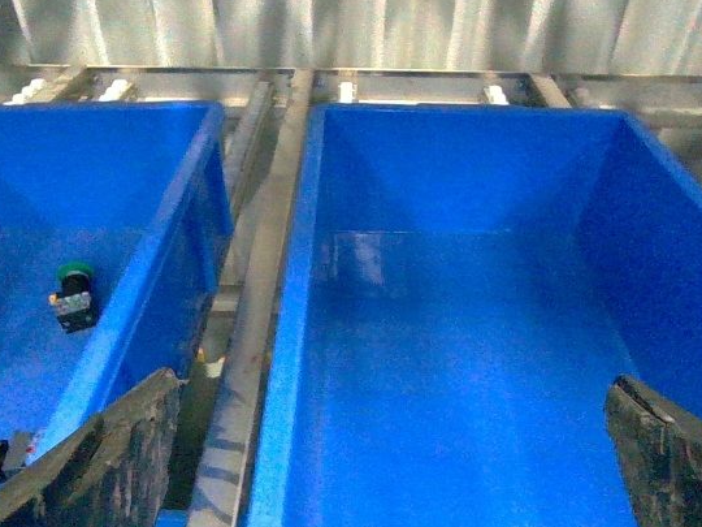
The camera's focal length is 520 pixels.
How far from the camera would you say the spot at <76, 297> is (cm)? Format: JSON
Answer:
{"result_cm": 52}
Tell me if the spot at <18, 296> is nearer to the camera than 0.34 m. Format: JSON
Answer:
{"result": false}
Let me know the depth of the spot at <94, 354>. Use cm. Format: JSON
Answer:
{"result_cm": 30}
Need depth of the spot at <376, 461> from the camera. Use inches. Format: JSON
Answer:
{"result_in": 17}
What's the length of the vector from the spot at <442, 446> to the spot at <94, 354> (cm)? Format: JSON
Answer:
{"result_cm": 29}
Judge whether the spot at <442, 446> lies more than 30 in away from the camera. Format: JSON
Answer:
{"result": false}
